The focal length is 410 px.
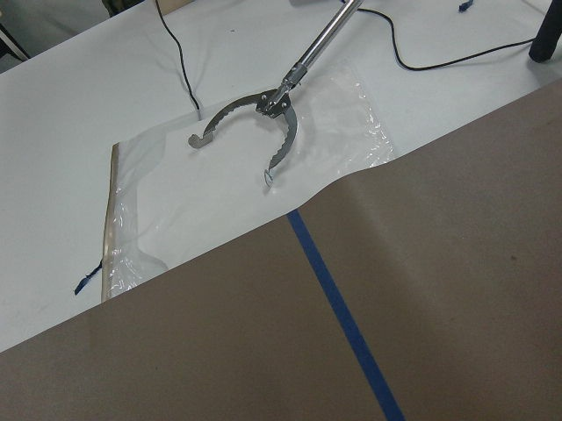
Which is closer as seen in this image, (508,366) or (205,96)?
(508,366)

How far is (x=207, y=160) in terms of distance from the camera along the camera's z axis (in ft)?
1.772

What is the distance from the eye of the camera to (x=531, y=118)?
0.328 metres

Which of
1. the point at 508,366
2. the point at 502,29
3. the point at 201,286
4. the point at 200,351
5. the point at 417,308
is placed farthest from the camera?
the point at 502,29

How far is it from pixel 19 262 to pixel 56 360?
10.80 inches

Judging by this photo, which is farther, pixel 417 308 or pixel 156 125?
pixel 156 125

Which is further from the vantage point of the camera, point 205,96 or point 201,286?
point 205,96

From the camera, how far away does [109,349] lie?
32.4 cm

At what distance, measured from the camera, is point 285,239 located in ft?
1.088

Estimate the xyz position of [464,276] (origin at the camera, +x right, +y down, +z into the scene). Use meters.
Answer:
(0.125, 0.044, 0.280)

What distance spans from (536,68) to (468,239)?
31.9cm

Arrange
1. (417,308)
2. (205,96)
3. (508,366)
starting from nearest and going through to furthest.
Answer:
(508,366)
(417,308)
(205,96)

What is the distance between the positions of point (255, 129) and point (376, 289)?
32.2 centimetres

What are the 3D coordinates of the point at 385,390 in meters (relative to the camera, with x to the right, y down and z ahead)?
(0.066, 0.112, 0.257)

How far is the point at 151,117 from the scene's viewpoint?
2.057ft

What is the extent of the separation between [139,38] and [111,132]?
23.1cm

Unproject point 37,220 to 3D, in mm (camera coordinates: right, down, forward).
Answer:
(-345, 11, 576)

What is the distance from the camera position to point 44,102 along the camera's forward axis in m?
0.730

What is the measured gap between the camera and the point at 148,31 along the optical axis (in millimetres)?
758

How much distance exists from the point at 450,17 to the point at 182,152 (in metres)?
0.419

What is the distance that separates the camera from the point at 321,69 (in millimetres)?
578

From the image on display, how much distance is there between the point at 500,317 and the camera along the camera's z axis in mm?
261

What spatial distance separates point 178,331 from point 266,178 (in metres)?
0.221
